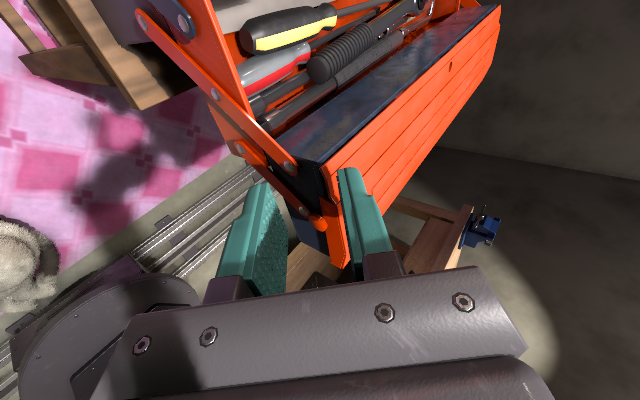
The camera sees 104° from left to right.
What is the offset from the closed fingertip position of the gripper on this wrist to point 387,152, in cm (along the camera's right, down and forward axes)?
(5.4, -3.6, 5.0)

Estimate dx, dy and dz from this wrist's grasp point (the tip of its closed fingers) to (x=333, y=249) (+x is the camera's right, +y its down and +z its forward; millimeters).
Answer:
(15, 34, 55)

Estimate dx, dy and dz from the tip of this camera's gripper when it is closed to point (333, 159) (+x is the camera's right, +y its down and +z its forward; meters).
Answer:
(0.013, -0.025, 0.008)

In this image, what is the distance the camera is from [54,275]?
0.733 meters

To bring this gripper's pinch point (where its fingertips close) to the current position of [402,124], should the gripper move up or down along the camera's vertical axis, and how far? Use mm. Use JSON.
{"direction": "up", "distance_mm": 60}

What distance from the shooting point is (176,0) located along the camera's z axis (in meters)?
0.125

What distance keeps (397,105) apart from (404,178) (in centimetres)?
7.1

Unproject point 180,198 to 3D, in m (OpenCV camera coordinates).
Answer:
(-0.547, -0.006, 0.989)

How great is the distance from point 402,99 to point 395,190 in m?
0.074

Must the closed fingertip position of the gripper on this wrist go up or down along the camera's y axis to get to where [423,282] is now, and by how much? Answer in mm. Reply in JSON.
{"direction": "down", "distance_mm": 18}

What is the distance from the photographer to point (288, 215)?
153.8 cm

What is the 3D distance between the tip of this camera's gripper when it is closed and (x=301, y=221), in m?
0.068

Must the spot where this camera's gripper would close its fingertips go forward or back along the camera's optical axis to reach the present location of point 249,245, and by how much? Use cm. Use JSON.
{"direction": "back", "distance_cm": 3.9}

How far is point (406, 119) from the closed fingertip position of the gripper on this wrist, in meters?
0.119

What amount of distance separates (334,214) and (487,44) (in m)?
0.343

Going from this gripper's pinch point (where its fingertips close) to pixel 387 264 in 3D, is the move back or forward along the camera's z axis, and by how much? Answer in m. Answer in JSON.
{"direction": "back", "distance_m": 0.058}

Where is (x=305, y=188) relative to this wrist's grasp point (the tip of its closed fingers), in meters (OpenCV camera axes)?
(-0.004, -0.010, 0.031)

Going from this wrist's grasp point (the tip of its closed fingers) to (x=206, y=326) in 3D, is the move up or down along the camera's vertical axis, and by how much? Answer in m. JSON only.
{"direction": "down", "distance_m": 0.030}

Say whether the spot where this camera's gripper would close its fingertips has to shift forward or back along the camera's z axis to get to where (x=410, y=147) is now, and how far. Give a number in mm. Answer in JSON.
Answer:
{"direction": "forward", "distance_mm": 81}

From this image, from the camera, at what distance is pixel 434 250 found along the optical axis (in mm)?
1225
